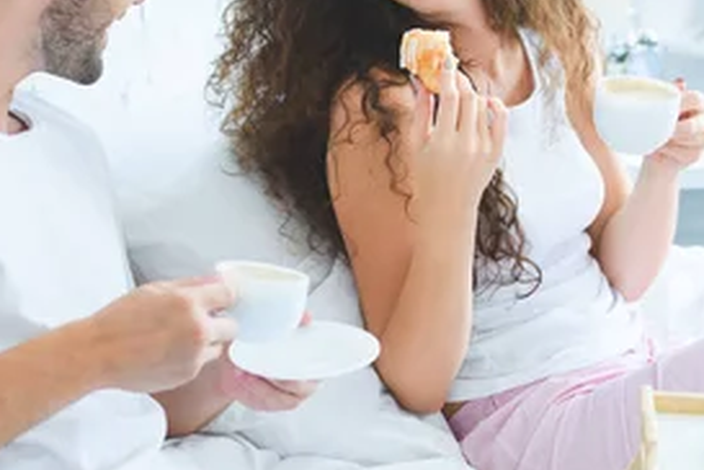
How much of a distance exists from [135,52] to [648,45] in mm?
1236

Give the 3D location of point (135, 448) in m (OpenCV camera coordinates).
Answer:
(-0.19, 0.18, 1.86)

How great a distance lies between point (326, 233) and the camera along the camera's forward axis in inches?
87.6

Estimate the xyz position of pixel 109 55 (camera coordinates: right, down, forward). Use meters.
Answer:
(-0.28, -0.21, 2.48)

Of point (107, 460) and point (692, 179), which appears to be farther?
point (692, 179)

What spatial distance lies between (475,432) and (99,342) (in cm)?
70

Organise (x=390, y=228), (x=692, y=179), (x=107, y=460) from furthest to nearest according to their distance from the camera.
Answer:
(x=692, y=179) > (x=390, y=228) > (x=107, y=460)

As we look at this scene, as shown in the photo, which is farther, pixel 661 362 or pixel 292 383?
pixel 661 362

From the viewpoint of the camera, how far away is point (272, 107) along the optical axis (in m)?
2.27

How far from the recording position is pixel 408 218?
2.13 metres

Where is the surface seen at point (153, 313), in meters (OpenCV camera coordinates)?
(-0.15, 0.06, 1.65)

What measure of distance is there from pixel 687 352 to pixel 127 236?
1.96ft

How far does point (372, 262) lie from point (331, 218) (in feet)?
0.28

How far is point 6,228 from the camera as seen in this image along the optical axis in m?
1.81

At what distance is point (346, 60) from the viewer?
90.1 inches

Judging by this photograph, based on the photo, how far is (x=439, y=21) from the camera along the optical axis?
2.36 m

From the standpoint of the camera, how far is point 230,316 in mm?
1722

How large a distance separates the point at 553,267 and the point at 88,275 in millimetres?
617

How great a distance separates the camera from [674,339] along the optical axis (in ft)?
8.49

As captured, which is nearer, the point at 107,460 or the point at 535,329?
the point at 107,460

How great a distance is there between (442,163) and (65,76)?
39cm

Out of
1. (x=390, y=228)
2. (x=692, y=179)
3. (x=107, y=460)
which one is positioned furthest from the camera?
(x=692, y=179)

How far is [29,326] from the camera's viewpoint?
180cm
